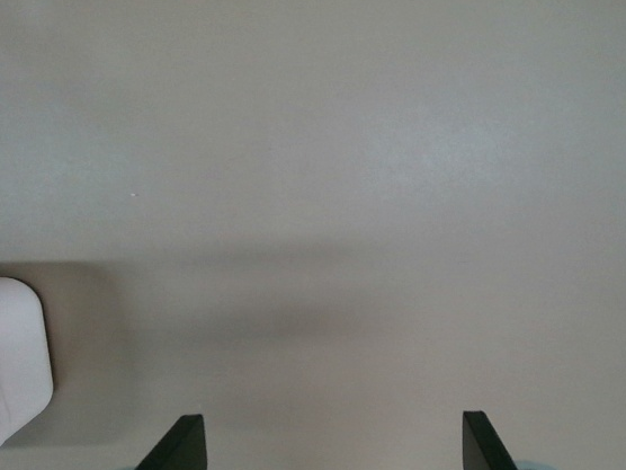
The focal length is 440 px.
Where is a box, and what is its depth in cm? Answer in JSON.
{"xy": [23, 363], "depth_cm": 52.0}
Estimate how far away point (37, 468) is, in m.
0.615
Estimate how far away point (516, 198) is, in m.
0.544
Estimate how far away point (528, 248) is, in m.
0.553
